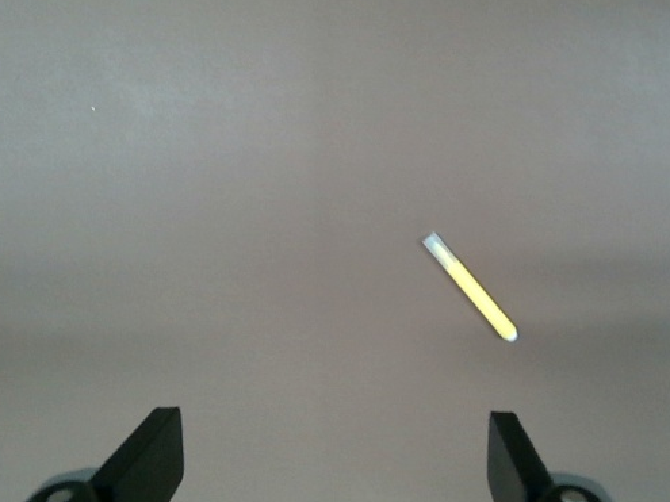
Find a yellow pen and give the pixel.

[470, 288]

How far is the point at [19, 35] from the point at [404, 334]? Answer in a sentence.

The point at [404, 334] lies at a distance from the point at [19, 35] of about 47.1 centimeters.

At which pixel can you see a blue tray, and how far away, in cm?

This photo doesn't show any blue tray.

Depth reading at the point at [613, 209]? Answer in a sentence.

From the lens, the point at [613, 209] is about 48.1 centimeters away.

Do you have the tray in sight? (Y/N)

N

